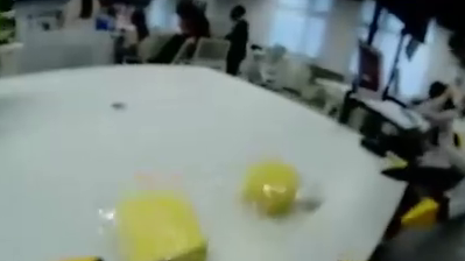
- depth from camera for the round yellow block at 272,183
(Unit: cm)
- 31.8cm
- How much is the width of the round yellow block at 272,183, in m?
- 0.071m
